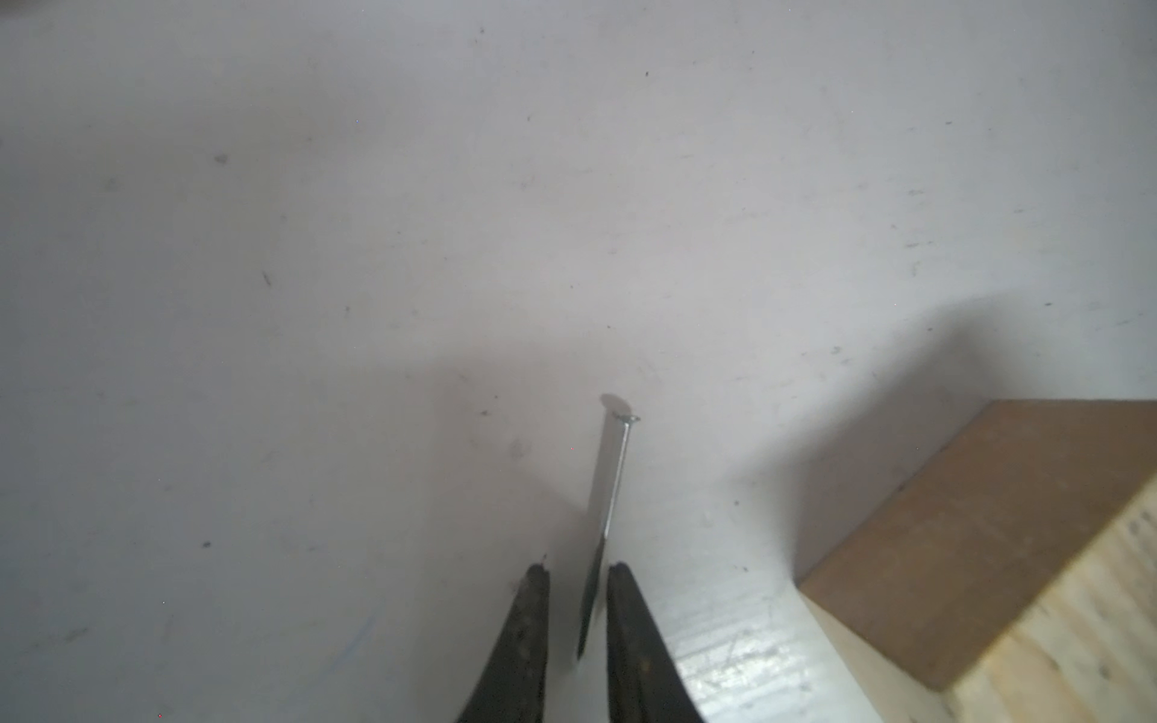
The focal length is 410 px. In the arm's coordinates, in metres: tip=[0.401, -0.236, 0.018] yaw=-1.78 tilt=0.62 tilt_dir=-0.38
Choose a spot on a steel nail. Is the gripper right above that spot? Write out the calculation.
Steel nail: at (616, 485)
Going straight down, the gripper lands at: (573, 574)
Offset right in the image ≈ 0.011 m
Offset up in the image ≈ 0.021 m
Image right, in the arm's axes = (cos(yaw), sin(yaw)) = (cos(-1.78), sin(-1.78)) = (-0.208, -0.978)
Image up, in the arm's axes = (-sin(yaw), cos(yaw)) = (0.978, -0.208)
Move = offset right * image right + offset up * image up = 0.011 * (-0.208, -0.978) + 0.021 * (0.978, -0.208) = (0.018, -0.015) m
Target = tip + move = (0.401, -0.236) + (0.018, -0.015) = (0.419, -0.251) m
Length of the move = sqrt(0.018^2 + (-0.015)^2) = 0.023 m
Lined up (within 0.02 m)? 0.023 >= 0.02, so no
